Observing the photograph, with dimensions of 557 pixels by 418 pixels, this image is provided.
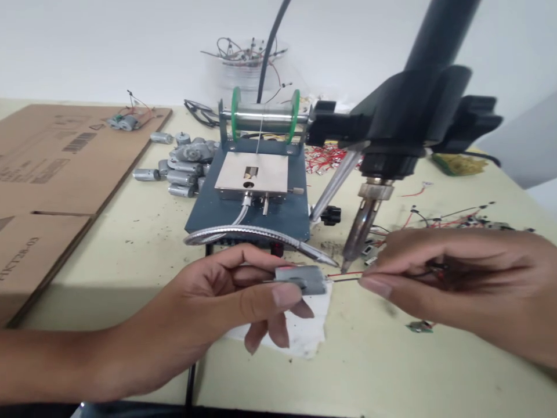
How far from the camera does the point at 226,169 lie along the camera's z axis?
17.5 centimetres

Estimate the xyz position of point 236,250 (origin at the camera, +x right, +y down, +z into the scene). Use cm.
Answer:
(-3.4, 4.4, 14.9)

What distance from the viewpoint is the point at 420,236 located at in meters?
0.122

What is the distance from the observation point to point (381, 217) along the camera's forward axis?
281mm

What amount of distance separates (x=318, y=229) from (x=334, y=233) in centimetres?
2.1

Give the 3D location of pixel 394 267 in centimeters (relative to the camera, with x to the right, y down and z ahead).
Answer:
(6.6, 4.6, 12.1)

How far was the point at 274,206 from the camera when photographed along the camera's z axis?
186 millimetres

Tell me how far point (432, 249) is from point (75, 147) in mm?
495

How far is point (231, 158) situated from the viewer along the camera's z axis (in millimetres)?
185

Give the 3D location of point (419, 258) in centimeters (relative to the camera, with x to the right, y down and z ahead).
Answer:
(7.8, 3.6, 11.8)

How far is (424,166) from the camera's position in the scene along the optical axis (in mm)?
358

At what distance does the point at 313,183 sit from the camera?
1.008ft

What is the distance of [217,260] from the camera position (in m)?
0.141

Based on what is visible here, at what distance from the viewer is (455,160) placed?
340 millimetres
